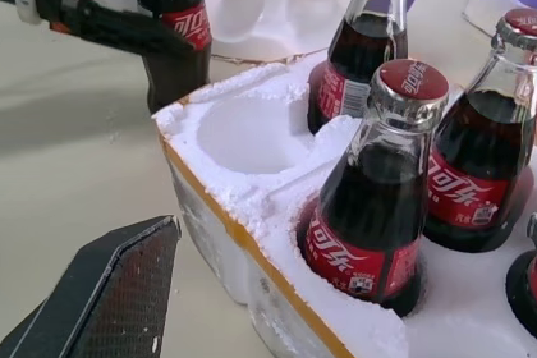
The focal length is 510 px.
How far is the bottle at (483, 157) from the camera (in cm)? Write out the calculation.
Physical span ≈ 12.1 cm
Edges: (463, 250), (516, 9)
Apparent span = √((516 - 463)² + (250 - 9)²) = 247 px
Distance from the camera = focal length × physical span / apparent span = 510 × 12.1 / 247 = 25.0 cm
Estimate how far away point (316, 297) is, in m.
0.221
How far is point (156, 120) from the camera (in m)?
0.281
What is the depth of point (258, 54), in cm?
48.9
